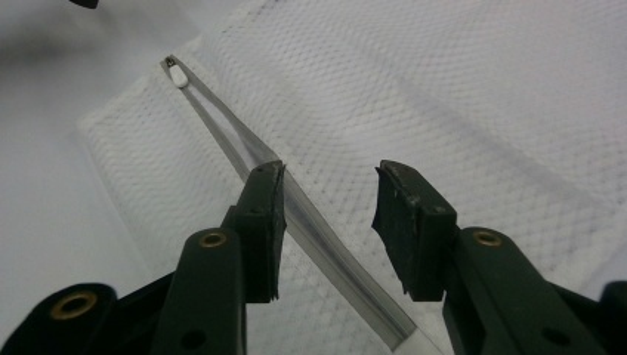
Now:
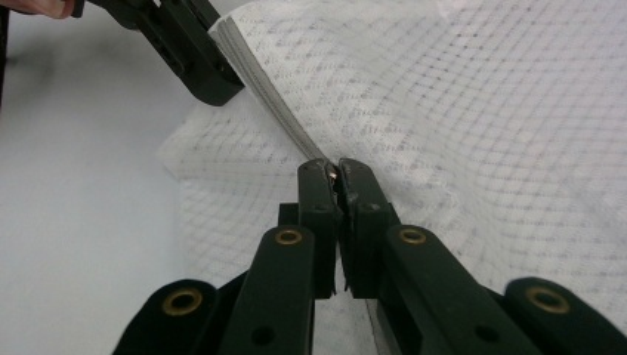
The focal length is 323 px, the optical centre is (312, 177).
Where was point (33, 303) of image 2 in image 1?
out of view
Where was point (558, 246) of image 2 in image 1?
[333, 90]
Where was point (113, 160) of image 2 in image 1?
[38, 130]
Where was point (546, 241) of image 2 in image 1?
[327, 90]
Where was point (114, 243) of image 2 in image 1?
[54, 176]
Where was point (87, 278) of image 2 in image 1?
[38, 202]
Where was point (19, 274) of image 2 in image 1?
out of view
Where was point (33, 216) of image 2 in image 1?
out of view
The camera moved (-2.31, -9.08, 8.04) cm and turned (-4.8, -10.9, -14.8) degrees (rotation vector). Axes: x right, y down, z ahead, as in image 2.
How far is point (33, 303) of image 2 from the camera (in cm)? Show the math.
In image 1: out of view, so can't triangulate
Depth by eye ≈ 15.2 cm
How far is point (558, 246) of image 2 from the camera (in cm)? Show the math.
In image 1: (333, 90)
Lens distortion: small
Corrected for the turn = (333, 90) rotated by (4.8, 10.9, 14.8) degrees = (424, 74)
Disparity in y = 74 − 246 = -172 px
Pixels from centre = 74 − 177 = -103 px
Depth = (focal length × move down − pixels from centre × move ahead) ÷ disparity = (323 × (-9.08) − (-103) × 8.04) ÷ (-172) = (-2932.84 − (-828.12)) ÷ (-172) = -2104.72 ÷ (-172) = 12.2 cm
